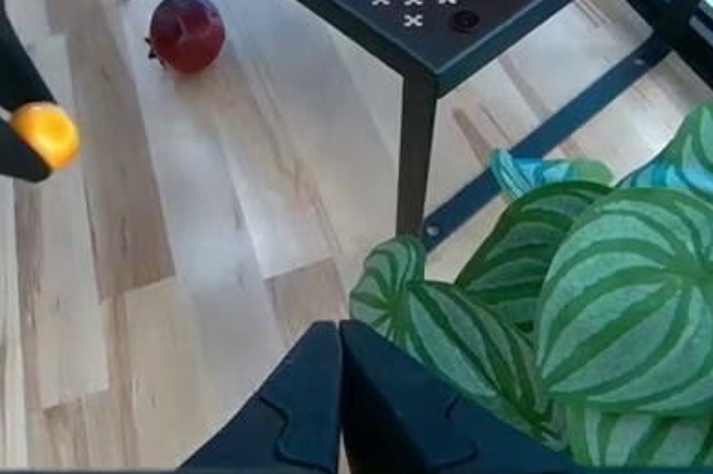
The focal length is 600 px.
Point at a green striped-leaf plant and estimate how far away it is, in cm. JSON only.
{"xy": [667, 305], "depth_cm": 14.7}
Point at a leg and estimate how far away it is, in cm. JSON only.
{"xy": [418, 111], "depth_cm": 21.1}
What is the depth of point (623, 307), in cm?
15.1
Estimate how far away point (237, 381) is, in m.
0.29
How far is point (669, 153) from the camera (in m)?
0.18
